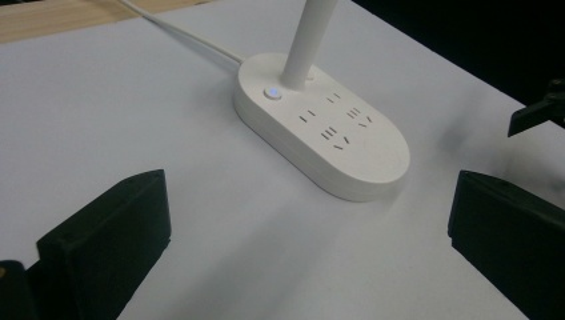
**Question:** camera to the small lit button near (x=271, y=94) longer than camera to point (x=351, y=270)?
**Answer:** yep

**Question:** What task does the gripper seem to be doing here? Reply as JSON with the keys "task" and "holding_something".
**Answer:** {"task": "approaching the white object on the table", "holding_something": false}

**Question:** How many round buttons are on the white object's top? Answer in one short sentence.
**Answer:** There is one round button.

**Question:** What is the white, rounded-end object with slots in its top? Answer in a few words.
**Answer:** A power strip base

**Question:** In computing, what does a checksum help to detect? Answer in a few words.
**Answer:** Errors in data

